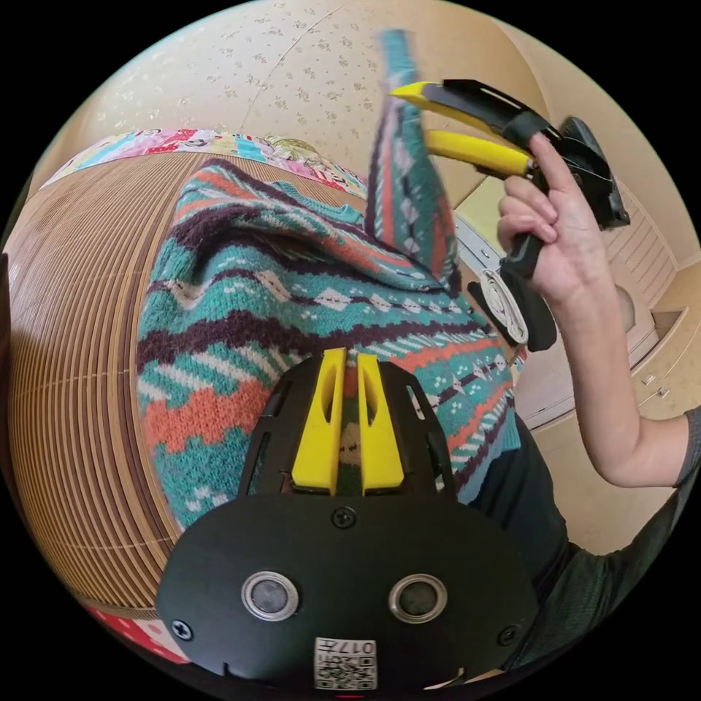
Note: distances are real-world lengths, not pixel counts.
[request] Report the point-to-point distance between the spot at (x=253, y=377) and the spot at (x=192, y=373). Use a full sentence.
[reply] In the real scene, the spot at (x=253, y=377) and the spot at (x=192, y=373) are separated by 40 mm, point to point.
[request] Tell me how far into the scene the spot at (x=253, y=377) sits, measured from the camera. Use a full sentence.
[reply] The estimated depth of the spot at (x=253, y=377) from the camera is 125 mm.
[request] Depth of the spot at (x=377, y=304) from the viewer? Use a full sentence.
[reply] The camera is separated from the spot at (x=377, y=304) by 295 mm.
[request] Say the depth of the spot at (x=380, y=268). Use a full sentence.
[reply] The image puts the spot at (x=380, y=268) at a depth of 314 mm.
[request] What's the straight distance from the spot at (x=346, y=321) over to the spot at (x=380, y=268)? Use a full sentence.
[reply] The actual distance between the spot at (x=346, y=321) and the spot at (x=380, y=268) is close to 134 mm.
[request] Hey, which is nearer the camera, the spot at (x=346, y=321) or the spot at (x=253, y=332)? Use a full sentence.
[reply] Comparing how far the spot at (x=346, y=321) and the spot at (x=253, y=332) are from the camera, the nearer is the spot at (x=253, y=332).
